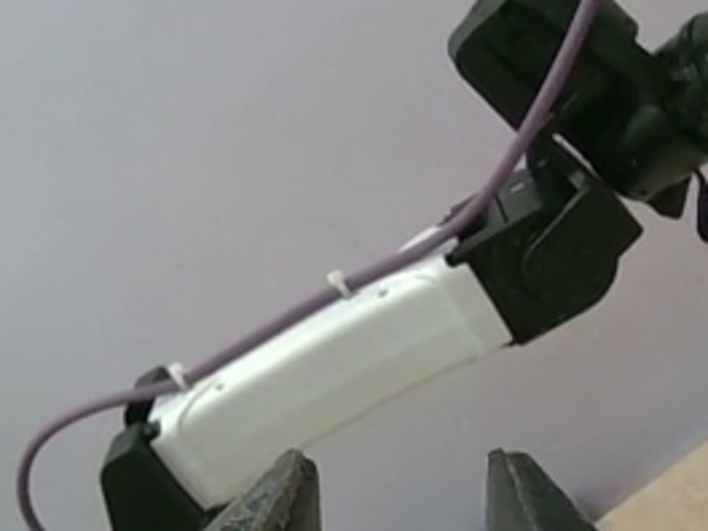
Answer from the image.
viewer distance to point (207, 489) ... 51.5 centimeters.
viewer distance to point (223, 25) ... 80.4 centimeters.
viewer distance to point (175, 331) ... 87.8 centimeters.
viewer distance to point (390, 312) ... 48.4 centimeters.
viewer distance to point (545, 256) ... 46.9 centimeters.
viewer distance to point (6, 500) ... 92.2 centimeters.
